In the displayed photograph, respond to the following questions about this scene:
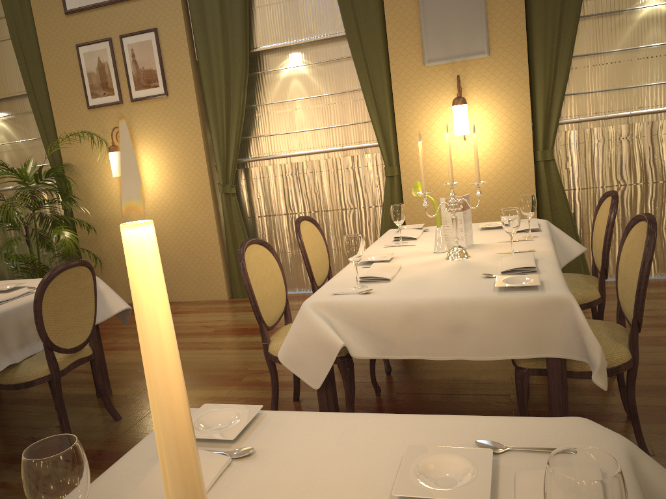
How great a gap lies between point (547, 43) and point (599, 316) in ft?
7.89

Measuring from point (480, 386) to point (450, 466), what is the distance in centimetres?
217

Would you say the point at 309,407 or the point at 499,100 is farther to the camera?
the point at 499,100

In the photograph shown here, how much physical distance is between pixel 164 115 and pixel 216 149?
0.61m

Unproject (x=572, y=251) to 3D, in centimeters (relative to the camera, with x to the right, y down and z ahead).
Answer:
(144, 1, 347)

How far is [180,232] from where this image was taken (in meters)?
5.71

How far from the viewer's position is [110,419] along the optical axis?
326cm

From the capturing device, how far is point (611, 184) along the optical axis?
465cm

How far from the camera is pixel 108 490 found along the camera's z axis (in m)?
1.12

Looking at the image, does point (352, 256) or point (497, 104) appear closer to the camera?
point (352, 256)

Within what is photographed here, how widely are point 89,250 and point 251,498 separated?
5.61m

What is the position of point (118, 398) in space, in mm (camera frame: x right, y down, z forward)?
(-1321, 917, 3545)

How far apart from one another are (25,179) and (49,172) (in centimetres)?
31

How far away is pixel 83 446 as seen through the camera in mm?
2968

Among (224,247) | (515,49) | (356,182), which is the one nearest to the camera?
(515,49)

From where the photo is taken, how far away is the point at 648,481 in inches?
41.1

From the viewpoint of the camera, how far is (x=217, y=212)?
5.62 metres

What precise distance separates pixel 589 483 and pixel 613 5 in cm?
478

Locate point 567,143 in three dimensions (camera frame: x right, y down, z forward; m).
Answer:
(1.91, -0.86, 4.71)

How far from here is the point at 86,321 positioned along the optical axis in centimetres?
306

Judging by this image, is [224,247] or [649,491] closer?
[649,491]

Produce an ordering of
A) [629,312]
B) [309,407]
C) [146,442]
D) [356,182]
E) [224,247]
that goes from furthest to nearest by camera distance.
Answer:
[224,247], [356,182], [309,407], [629,312], [146,442]

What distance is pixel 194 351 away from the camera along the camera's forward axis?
13.9 ft
